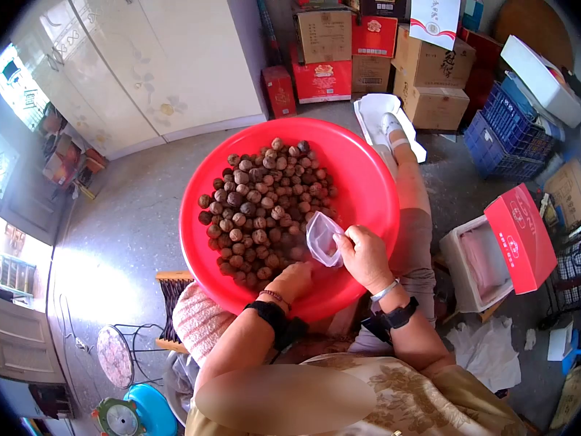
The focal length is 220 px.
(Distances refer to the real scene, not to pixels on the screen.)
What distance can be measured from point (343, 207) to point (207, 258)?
0.404 meters

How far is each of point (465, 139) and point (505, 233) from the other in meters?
1.006

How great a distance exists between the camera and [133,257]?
111.9cm

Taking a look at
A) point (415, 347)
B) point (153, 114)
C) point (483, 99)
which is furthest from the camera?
point (153, 114)

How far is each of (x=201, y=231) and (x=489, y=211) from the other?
31.18 inches

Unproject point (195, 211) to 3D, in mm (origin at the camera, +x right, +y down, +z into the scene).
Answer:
(-247, -18, 545)

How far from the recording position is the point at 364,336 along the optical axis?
0.456 metres

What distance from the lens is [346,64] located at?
40.85 inches

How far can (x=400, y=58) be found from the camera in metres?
0.908

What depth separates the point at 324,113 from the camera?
4.310 ft

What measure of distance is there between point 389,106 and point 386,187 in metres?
1.031

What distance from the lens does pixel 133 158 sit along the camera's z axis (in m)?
1.577

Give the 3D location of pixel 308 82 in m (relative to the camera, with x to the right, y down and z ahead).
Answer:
(0.096, -0.779, 1.119)

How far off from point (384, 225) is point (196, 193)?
0.473 metres

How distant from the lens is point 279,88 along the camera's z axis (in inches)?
43.94

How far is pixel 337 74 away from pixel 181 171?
1.132 meters

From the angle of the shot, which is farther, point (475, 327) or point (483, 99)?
point (483, 99)

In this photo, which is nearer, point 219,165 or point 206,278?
point 206,278

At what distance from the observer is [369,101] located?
120.8 cm

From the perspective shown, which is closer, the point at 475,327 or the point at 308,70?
the point at 475,327

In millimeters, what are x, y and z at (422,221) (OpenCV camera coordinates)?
(346, 7, 514)

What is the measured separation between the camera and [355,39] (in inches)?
35.19

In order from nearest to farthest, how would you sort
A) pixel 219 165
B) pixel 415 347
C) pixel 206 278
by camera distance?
pixel 415 347 → pixel 206 278 → pixel 219 165
